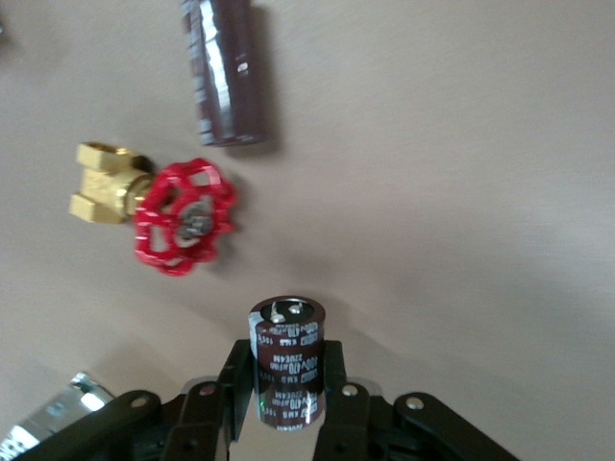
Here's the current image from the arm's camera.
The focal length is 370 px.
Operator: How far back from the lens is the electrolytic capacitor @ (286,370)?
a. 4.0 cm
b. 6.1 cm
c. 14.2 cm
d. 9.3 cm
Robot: c. 14.2 cm
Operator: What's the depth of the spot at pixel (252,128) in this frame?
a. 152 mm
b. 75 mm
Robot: a. 152 mm
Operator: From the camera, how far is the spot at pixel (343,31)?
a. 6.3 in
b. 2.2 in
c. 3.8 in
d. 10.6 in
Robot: a. 6.3 in
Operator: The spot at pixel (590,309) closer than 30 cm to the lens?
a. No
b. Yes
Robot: b. Yes
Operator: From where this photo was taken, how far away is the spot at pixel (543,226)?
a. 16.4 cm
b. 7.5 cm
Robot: a. 16.4 cm
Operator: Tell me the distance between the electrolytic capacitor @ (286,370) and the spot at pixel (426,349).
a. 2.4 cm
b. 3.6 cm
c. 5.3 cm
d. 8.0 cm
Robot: d. 8.0 cm
